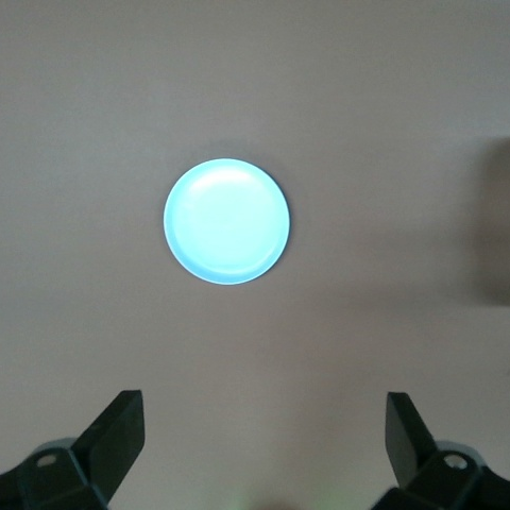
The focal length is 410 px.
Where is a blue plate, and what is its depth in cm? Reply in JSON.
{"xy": [225, 222], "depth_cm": 61.9}
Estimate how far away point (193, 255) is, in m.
0.629
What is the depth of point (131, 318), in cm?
65.6
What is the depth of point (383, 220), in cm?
62.1
